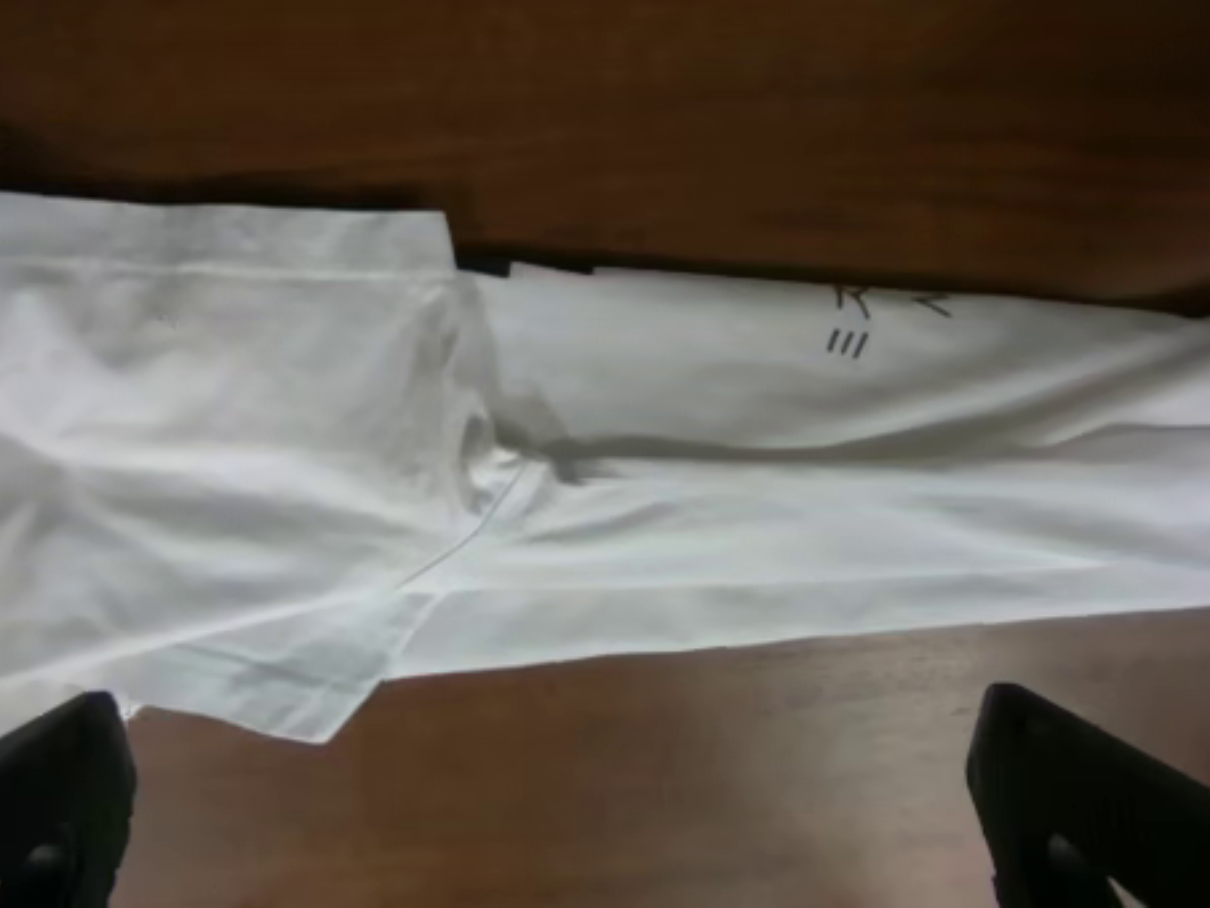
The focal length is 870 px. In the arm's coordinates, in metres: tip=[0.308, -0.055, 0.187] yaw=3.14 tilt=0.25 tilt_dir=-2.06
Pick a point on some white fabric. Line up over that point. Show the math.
White fabric: pixel (185, 503)
Going straight down, the gripper lands at: (486, 396)
Error right in the image ≈ -0.099 m
Error up in the image ≈ -0.035 m
Image right, in the arm's axes = (cos(yaw), sin(yaw)) = (cos(3.14), sin(3.14)) = (-1.000, 0.002)
Image up, in the arm's axes = (-sin(yaw), cos(yaw)) = (-0.002, -1.000)
Move = error right × image right + error up × image up = -0.099 × (-1.000, 0.002) + (-0.035) × (-0.002, -1.000) = (0.099, 0.035) m
Target = tip + move = (0.308, -0.055) + (0.099, 0.035) = (0.407, -0.020) m
Length of the move = √(0.099² + 0.035²) = 0.105 m
Already lined up (within 0.02 m)? 0.105 ≥ 0.02, so no
